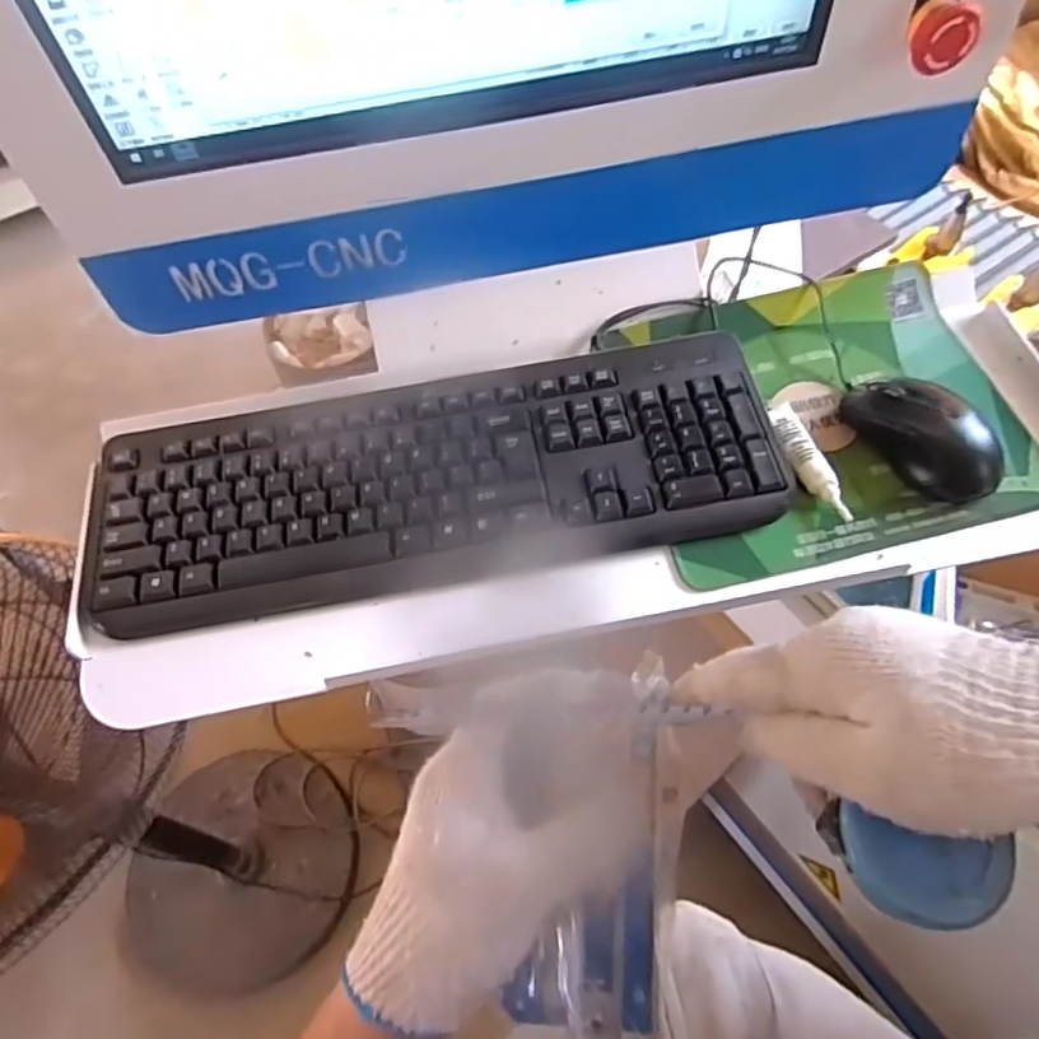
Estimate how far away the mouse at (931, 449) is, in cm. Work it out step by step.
Opposite edges: (871, 380), (987, 496)
Real size ≈ 10.6 cm
Apparent size = √((987 − 871)² + (496 − 380)²) = 164 px
Focal length ≈ 740 px
Depth = focal length × real size ÷ apparent size = 740 × 10.6 ÷ 164 = 47.8 cm
